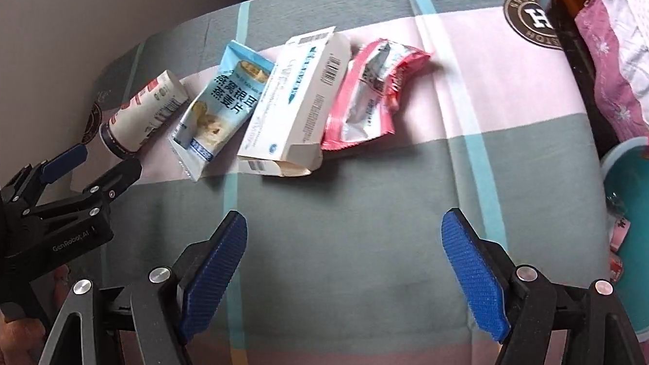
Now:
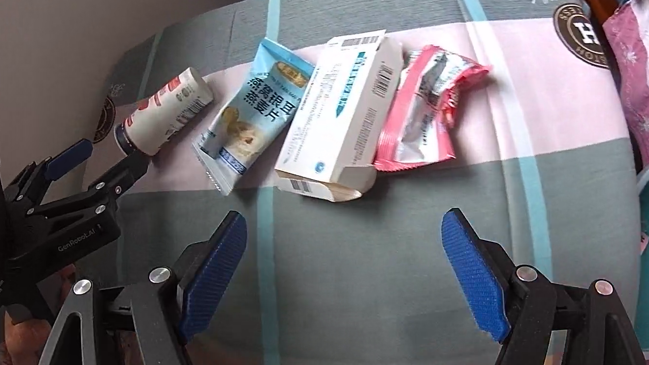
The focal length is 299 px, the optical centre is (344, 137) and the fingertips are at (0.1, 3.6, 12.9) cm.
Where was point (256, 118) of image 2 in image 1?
[222, 111]
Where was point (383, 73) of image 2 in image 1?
[332, 63]
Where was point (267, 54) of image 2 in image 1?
[233, 54]
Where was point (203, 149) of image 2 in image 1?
[176, 140]
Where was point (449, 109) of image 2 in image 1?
[393, 93]
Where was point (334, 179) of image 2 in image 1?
[284, 157]
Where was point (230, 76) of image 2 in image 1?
[203, 77]
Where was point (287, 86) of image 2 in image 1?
[250, 82]
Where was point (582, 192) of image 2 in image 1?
[535, 167]
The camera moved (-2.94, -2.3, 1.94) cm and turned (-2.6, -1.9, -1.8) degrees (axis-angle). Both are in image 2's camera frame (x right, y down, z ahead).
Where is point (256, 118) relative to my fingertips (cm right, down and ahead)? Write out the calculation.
Match in image 1: (222, 111)
Lens distortion: small
Without the rotation = (222, 111) rotated by (2.6, 1.9, 1.8) degrees = (234, 94)
Parallax in y = 94 − 118 = -24 px
Pixels from centre = 94 − 137 = -43 px
Depth = (focal length × move down − pixels from centre × move ahead) / parallax = (299 × (-2.3) − (-43) × 1.94) / (-24) = (-687.7 − (-83.42)) / (-24) = -604.28 / (-24) = 25.2 cm
Right of the camera ≈ -7.7 cm
Down from the camera ≈ -1.6 cm
From the fingertips = (right, down, depth) − fingertips = (-7.7, -1.6, 25.2) − (0.1, 3.6, 12.9) = (-7.8, -5.2, 12.3) cm
Between the fingers? no
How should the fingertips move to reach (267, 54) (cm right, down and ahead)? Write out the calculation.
Match in image 1: (233, 54)
Lens distortion: too large to triangulate
Estimated depth ≈ 24.7 cm
Right of the camera ≈ -6.7 cm
Down from the camera ≈ -7.2 cm
From the fingertips = (right, down, depth) − fingertips = (-6.7, -7.2, 24.7) − (0.1, 3.6, 12.9) = (-6.8, -10.8, 11.8) cm
Between the fingers? no
